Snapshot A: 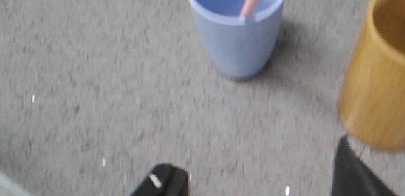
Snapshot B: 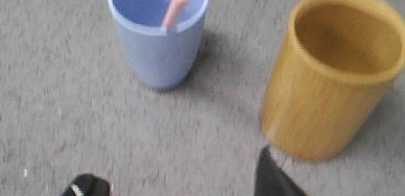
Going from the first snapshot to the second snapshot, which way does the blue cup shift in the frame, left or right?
left
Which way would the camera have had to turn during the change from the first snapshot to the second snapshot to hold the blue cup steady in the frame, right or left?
left
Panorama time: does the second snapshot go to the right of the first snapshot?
yes
